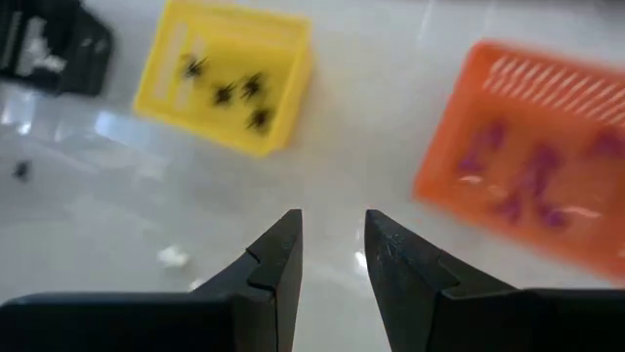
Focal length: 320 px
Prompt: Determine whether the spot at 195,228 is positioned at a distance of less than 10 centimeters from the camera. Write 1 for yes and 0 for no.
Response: 0

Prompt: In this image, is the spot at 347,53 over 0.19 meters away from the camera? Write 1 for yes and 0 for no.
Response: 1

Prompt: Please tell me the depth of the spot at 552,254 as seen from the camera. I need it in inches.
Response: 9.0 inches

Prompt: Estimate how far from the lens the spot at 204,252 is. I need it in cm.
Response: 32.6 centimeters

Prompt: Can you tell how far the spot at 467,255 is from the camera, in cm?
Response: 24.7 centimeters

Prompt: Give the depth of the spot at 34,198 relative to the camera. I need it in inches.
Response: 16.6 inches

